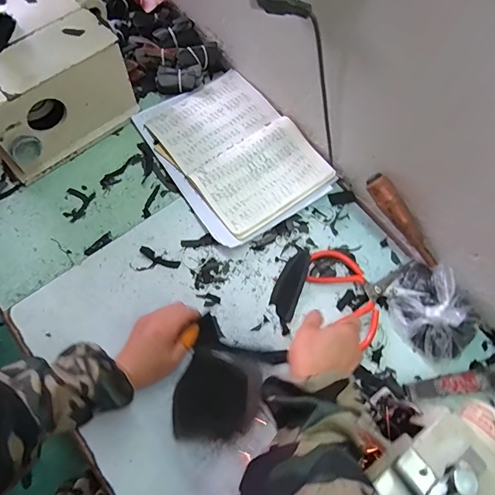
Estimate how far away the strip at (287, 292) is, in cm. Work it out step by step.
Edge pixels: (308, 252), (282, 334)
Real span across the view ≈ 13.1 cm
Apparent span = √((308 - 282)² + (334 - 252)²) = 86 px
Focal length ≈ 370 px
Distance = focal length × real span / apparent span = 370 × 13.1 / 86 = 56.4 cm
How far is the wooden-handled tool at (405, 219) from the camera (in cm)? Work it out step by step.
Edge pixels: (373, 176), (432, 266)
Real span across the view ≈ 15.8 cm
Apparent span = √((432 - 373)² + (266 - 176)²) = 108 px
Distance = focal length × real span / apparent span = 370 × 15.8 / 108 = 54.1 cm
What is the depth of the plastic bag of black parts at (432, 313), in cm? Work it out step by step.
Edge pixels: (406, 270), (457, 357)
Real span across the view ≈ 14.3 cm
Apparent span = √((457 - 406)² + (357 - 270)²) = 101 px
Distance = focal length × real span / apparent span = 370 × 14.3 / 101 = 52.4 cm
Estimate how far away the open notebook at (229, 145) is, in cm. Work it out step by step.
Edge pixels: (193, 91), (287, 210)
Real span across the view ≈ 25.8 cm
Apparent span = √((287 - 193)² + (210 - 91)²) = 152 px
Distance = focal length × real span / apparent span = 370 × 25.8 / 152 = 62.8 cm
